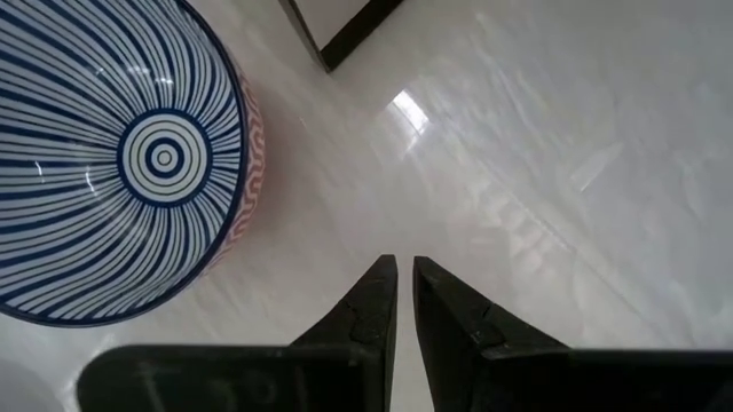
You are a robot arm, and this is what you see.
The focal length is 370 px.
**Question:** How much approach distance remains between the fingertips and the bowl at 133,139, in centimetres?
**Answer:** 7.9 centimetres

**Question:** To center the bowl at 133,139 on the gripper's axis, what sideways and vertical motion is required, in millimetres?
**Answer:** left 123 millimetres / up 25 millimetres

